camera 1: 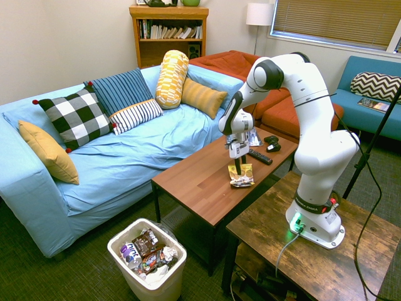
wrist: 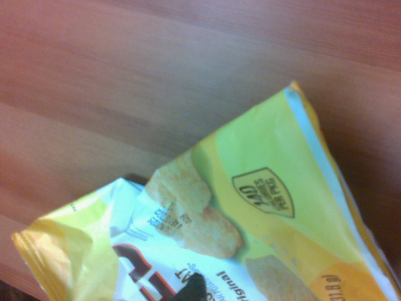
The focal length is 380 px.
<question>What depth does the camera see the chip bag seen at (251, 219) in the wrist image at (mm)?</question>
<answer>Roughly 128 mm from the viewpoint.</answer>
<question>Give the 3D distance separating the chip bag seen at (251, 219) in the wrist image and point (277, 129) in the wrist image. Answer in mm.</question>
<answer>Somewhere around 41 mm.</answer>
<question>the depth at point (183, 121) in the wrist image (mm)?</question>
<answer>It's roughly 159 mm from the lens.</answer>
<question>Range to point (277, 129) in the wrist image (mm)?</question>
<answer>I'd say 100 mm.</answer>
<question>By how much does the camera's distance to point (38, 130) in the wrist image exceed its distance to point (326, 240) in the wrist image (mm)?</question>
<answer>By about 83 mm.</answer>
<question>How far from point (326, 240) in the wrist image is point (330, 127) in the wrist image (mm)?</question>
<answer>My estimate is 48 mm.</answer>
